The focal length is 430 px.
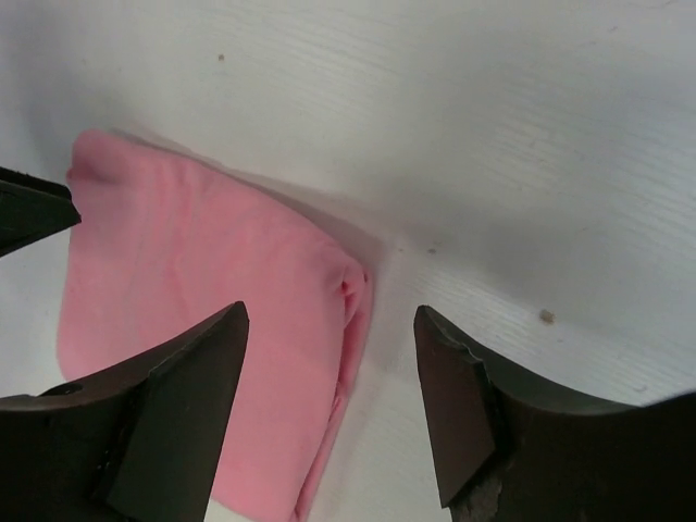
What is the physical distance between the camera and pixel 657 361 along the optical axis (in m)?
0.159

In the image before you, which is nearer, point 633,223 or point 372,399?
point 633,223

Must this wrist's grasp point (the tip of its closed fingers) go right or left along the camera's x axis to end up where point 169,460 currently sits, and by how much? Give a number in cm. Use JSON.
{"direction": "left", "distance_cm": 3.0}

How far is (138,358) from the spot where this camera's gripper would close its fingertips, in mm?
68

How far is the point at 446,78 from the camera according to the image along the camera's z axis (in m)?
0.173

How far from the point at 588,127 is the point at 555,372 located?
0.099 meters

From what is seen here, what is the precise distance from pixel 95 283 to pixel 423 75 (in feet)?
0.813

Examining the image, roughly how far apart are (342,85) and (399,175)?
0.050 meters

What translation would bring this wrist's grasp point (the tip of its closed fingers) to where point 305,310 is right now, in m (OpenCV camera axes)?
(-0.015, 0.004, 0.059)

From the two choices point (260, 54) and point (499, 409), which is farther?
point (260, 54)

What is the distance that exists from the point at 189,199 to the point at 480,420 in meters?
0.203

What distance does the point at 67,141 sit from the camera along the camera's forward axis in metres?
0.310

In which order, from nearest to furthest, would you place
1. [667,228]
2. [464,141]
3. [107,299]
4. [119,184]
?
[667,228] < [464,141] < [119,184] < [107,299]

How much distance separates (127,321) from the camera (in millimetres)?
282

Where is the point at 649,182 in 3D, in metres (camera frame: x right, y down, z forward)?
(0.106, -0.030, 0.148)

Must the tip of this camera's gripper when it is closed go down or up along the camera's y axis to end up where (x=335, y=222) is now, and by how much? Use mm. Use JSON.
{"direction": "up", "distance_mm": 39}

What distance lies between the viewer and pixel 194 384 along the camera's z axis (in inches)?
3.92

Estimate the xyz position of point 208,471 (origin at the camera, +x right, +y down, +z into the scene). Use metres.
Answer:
(-0.037, 0.054, 0.112)

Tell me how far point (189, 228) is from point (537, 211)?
0.587 ft

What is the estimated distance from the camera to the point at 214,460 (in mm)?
117

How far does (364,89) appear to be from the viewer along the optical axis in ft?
0.626

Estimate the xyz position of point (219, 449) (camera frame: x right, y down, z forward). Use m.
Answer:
(-0.037, 0.052, 0.122)

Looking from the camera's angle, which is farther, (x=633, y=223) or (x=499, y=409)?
(x=633, y=223)

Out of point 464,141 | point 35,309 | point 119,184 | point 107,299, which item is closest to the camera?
point 464,141

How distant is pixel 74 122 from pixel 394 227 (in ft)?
0.835

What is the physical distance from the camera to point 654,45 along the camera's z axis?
5.48 inches

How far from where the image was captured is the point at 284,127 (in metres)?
0.216
